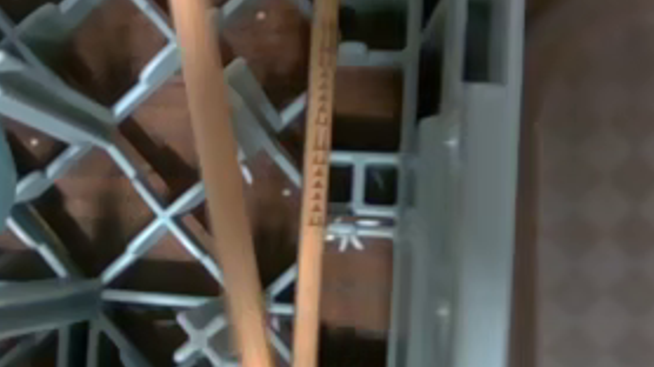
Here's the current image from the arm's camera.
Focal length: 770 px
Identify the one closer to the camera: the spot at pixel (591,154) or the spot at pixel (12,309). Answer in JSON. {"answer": "spot at pixel (12,309)"}
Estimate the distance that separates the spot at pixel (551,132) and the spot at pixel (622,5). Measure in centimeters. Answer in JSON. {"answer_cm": 4.5}
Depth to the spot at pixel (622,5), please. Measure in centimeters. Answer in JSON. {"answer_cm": 24.8}
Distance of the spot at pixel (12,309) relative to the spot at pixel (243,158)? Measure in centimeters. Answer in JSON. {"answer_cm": 8.8}
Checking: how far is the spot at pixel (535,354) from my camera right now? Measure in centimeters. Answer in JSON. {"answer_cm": 23.8}
